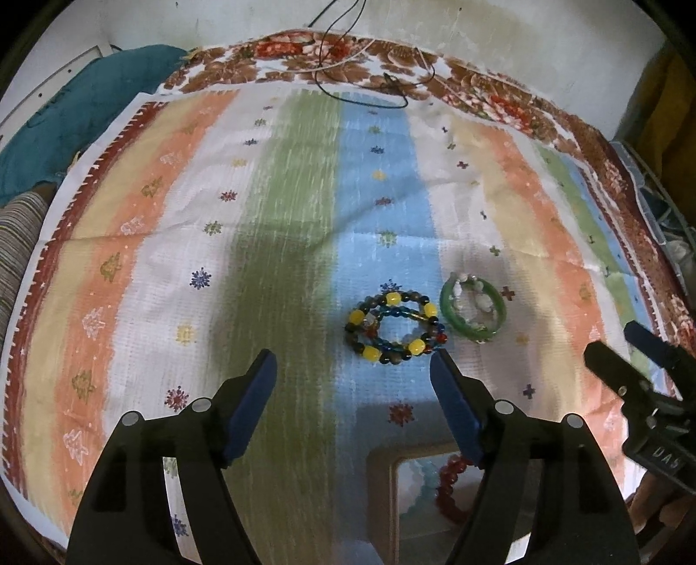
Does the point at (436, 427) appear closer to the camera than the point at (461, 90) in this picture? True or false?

true

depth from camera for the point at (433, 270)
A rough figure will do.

approx. 27 cm

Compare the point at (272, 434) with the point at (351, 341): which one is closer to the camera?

the point at (272, 434)

